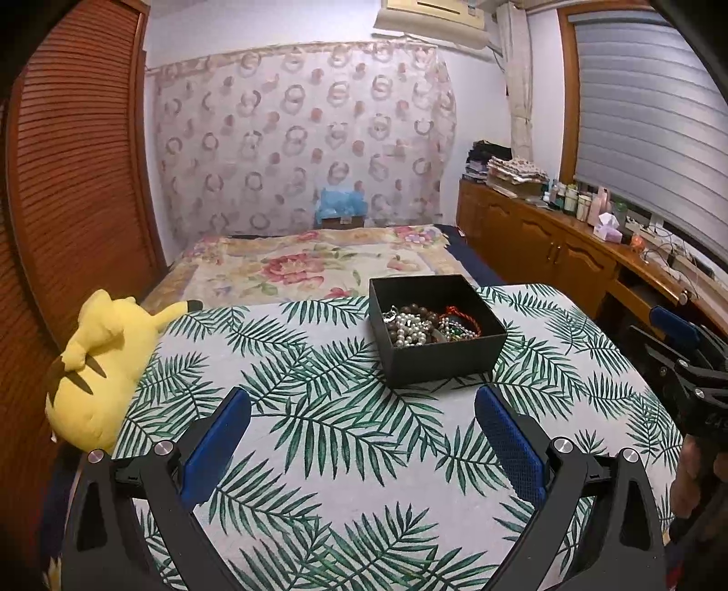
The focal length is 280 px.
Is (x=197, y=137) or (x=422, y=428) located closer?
(x=422, y=428)

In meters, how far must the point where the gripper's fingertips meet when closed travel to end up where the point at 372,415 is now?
0.139

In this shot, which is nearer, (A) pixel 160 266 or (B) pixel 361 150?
(A) pixel 160 266

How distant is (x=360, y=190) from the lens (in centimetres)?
200.3

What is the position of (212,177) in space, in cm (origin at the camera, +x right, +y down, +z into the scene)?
(-112.3, -98.2, 169.7)

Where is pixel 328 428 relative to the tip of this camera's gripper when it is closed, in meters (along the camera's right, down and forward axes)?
(-0.032, 0.075, 0.109)

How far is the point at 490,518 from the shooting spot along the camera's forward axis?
16.2 cm

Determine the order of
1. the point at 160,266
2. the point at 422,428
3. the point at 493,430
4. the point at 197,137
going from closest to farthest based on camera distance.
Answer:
the point at 493,430 → the point at 422,428 → the point at 160,266 → the point at 197,137

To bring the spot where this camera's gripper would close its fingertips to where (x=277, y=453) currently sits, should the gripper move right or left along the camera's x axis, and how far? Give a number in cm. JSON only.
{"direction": "left", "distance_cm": 7.6}

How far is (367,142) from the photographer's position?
1.807 meters

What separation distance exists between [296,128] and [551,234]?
70.27 inches

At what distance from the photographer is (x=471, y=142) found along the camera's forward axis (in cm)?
187.5

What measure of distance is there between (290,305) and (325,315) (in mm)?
59

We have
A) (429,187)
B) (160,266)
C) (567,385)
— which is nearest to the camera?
(567,385)

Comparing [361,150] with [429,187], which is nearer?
[361,150]

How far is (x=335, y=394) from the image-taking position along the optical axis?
27.3 cm

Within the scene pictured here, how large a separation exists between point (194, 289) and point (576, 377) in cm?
112.9

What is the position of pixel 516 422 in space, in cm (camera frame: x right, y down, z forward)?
(5.2, 3.8, 8.0)

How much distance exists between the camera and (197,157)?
157.8 centimetres

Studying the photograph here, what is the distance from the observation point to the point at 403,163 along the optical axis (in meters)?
1.914

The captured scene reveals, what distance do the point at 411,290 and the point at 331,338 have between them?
119mm

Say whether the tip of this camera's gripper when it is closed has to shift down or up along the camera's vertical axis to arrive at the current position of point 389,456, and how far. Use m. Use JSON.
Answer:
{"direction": "down", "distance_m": 0.092}

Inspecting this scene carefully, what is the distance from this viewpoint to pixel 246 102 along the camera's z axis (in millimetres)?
1449

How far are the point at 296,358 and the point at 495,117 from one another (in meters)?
2.475

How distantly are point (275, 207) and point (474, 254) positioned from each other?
146.6 cm

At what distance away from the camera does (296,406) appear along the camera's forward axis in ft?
0.848

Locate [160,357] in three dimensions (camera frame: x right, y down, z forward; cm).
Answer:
(-26.6, 6.3, 29.4)
